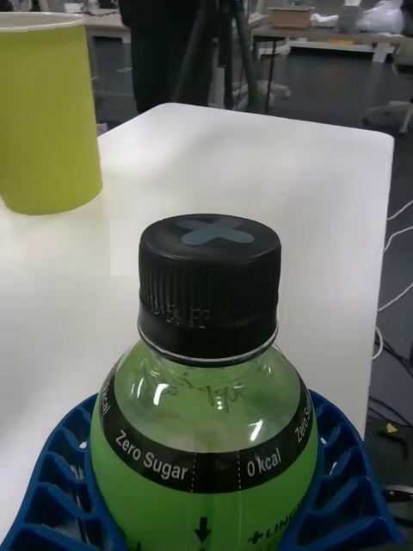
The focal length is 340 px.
the surface at (290, 86)/the tripod near (222, 41) closer to camera: The tripod near (222, 41).
viewer distance to the surface at (58, 306): 37.0 cm.
camera-to-surface at (302, 13) distance: 217.6 cm.
Euclidean the surface at (330, 241)–the tripod near (222, 41): 138.7 cm.
range to the surface at (346, 288): 39.6 cm.
depth reading for the surface at (121, 90): 351.6 cm.
the surface at (151, 153) camera depth: 68.0 cm.
the surface at (330, 241) depth: 46.4 cm.
